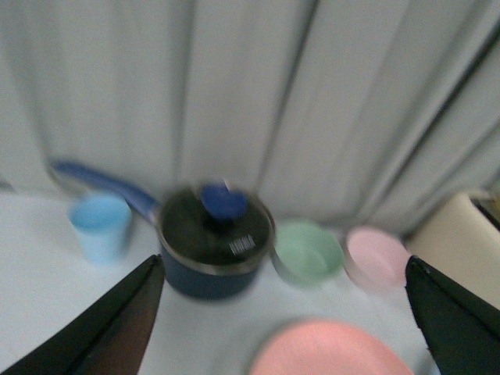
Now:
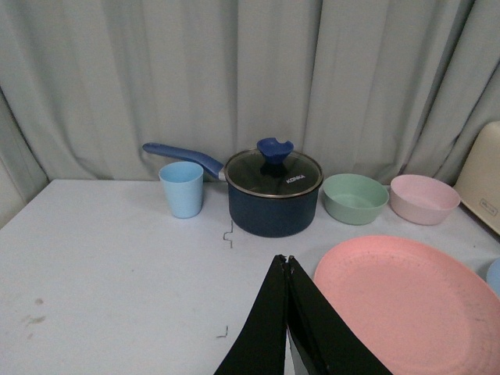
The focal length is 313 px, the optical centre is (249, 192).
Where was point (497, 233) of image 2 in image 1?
hidden
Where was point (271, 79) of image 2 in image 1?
[229, 111]
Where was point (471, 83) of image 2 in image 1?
[453, 151]
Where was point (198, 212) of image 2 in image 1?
[119, 257]
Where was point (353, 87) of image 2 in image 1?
[327, 137]
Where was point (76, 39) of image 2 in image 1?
out of view
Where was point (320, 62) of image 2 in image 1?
[293, 104]
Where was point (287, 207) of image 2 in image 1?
[228, 280]
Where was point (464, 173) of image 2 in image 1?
[423, 236]
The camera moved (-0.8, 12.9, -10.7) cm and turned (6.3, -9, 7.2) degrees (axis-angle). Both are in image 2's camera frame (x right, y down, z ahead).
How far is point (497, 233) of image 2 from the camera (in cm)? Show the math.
Same point in image 1: hidden, so can't triangulate
Estimated depth ≈ 55.0 cm
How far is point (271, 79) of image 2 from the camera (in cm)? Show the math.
Same point in image 1: (229, 111)
Lens distortion: small
Corrected for the turn = (229, 111) rotated by (-6.3, 9, -7.2) degrees = (270, 147)
Disparity in y = 147 − 79 = 68 px
Pixels from centre = 147 − 192 = -45 px
Depth = (focal length × move down − pixels from centre × move ahead) / disparity = (313 × 12.9 − (-45) × (-10.7)) / 68 = (4037.7 − 481.5) / 68 = 3556.2 / 68 = 52.3 cm
